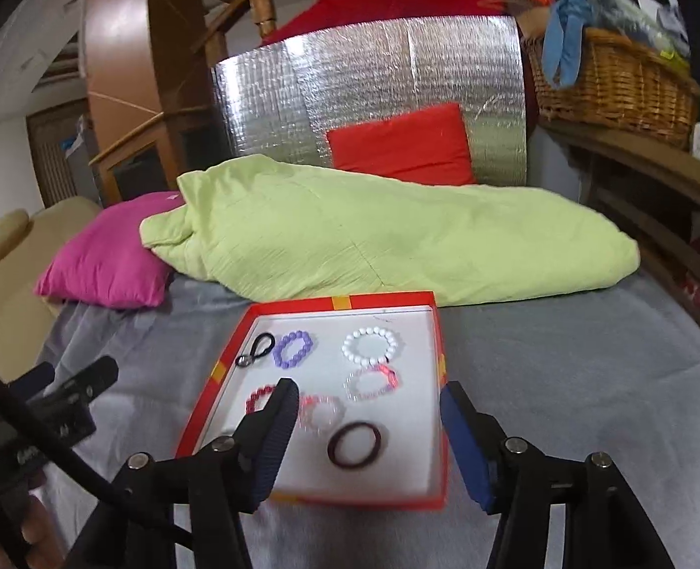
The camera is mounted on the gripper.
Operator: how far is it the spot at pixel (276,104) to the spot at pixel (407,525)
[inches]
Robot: 42.0 in
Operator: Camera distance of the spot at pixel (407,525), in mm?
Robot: 181 mm
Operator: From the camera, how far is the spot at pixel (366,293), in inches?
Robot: 17.1 in
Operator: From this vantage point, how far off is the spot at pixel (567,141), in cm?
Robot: 61.6 cm
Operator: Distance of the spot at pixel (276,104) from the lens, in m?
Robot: 0.856 m
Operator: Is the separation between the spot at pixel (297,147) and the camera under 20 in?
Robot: nope
